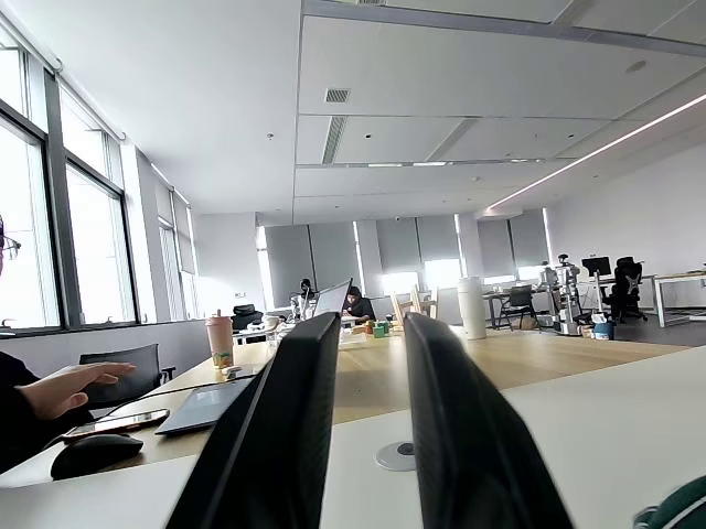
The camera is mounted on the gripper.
**Question:** From the camera's viewpoint, is the spot at pixel (324,411) closer in than the spot at pixel (137,423)? Answer yes or no.
**Answer:** Yes.

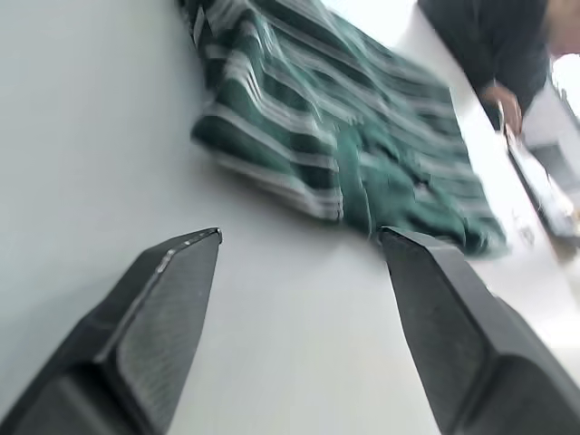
**Question:** From the camera's viewpoint, is the spot at pixel (299,152) closer in than the spot at pixel (182,333)? Answer yes or no.
**Answer:** No.

